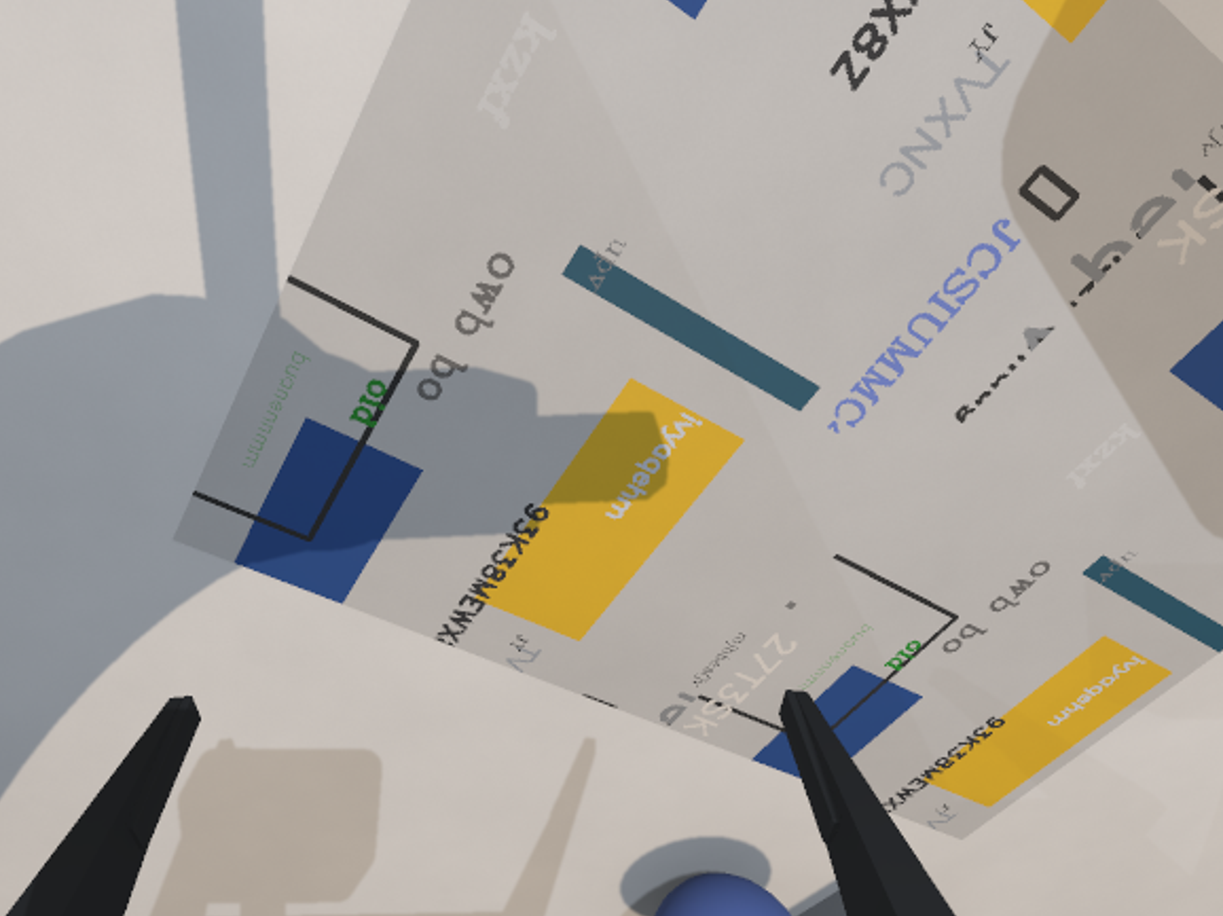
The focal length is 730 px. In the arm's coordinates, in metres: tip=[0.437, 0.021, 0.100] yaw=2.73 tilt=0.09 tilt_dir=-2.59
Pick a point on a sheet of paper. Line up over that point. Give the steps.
Sheet of paper: pixel (824, 347)
Going straight down, the gripper lands at: (485, 509)
Offset right in the picture ≈ 0.081 m
Offset up in the picture ≈ 0.042 m
Picture right, in the arm's axes = (cos(yaw), sin(yaw)) = (cos(2.73), sin(2.73)) = (-0.916, 0.400)
Picture up, in the arm's axes = (-sin(yaw), cos(yaw)) = (-0.400, -0.916)
Move = offset right × picture right + offset up × picture up = 0.081 × (-0.916, 0.400) + 0.042 × (-0.400, -0.916) = (-0.091, -0.006) m
Goal = tip + move = (0.437, 0.021) + (-0.091, -0.006) = (0.346, 0.015) m
Length of the move = √((-0.091)² + (-0.006)²) = 0.091 m
Lined up to begin with (within 0.02 m)? 0.091 ≥ 0.02, so no
